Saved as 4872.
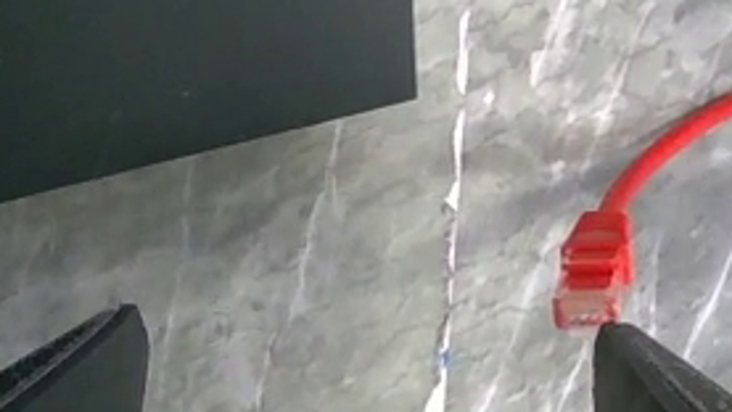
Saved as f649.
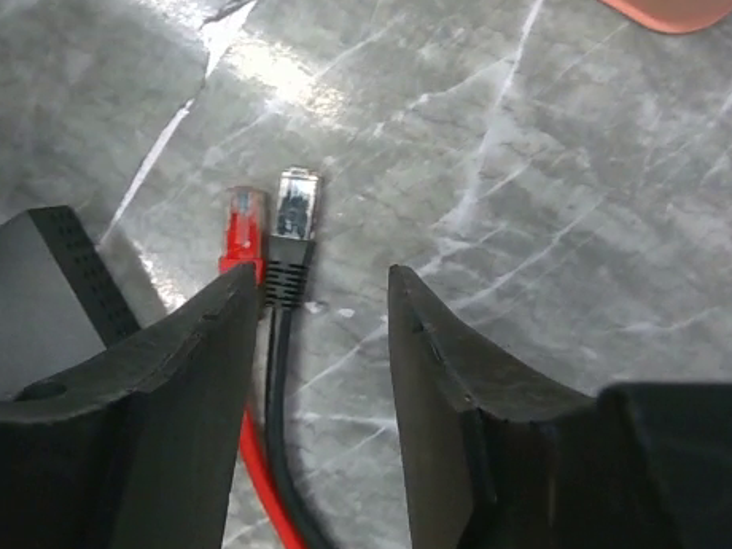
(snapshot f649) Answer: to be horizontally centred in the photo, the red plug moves right.
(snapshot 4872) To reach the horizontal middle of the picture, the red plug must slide left.
